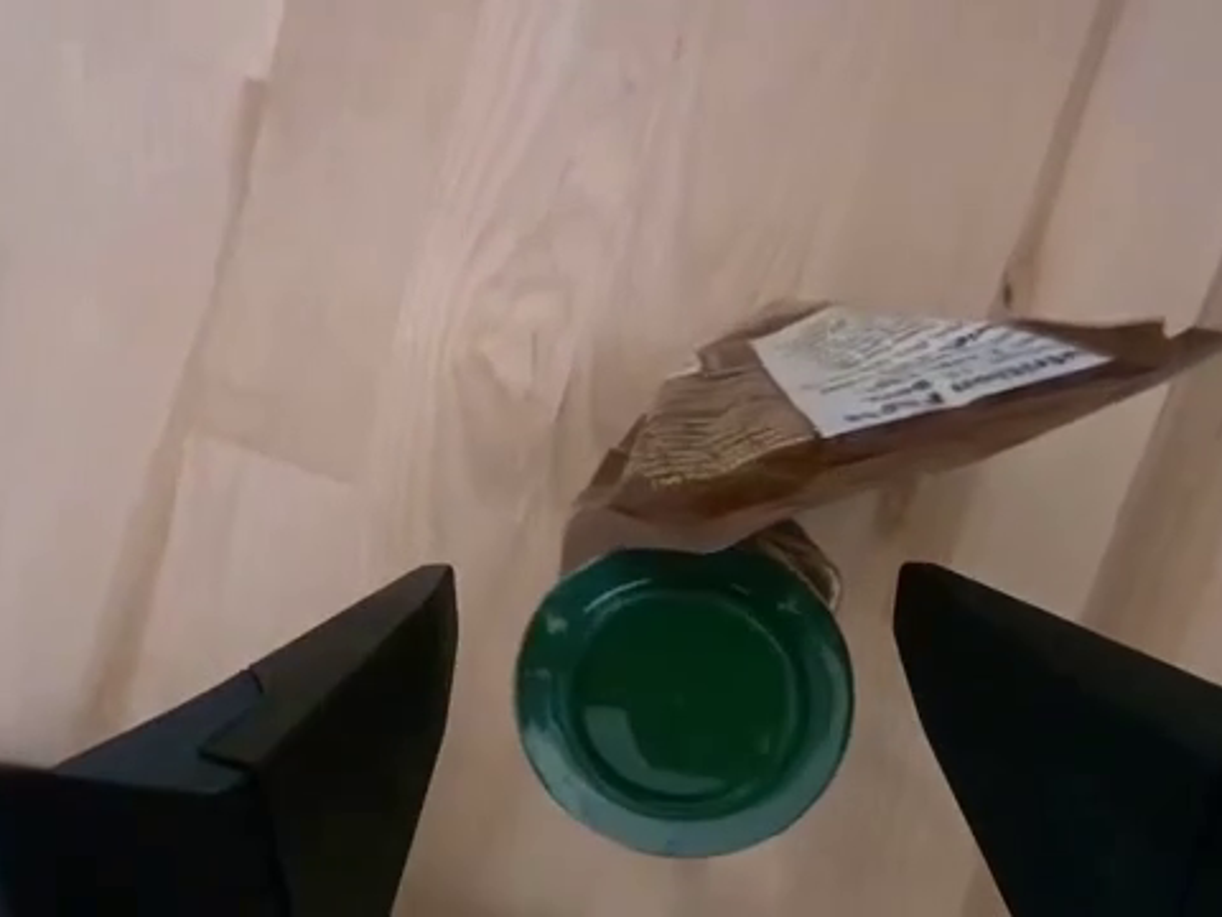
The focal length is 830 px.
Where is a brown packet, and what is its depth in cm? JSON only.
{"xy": [724, 462], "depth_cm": 10.5}
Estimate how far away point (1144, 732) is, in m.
0.064
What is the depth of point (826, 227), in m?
0.198
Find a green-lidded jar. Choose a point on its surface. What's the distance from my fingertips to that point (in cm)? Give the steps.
Where the fingertips would meet: at (668, 611), depth ≈ 11.0 cm
Green-lidded jar: at (683, 663), depth ≈ 10.0 cm
Ahead = object depth - fingertip depth = 10.0 - 11.0 = -1.0 cm
Right of the fingertips ≈ 0.1 cm
Down from the fingertips ≈ 0.5 cm
Total distance = sqrt(ahead^2 + right^2 + down^2) = sqrt((-1.0)^2 + 0.1^2 + 0.5^2) = 1.1 cm
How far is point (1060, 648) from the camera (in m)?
0.079
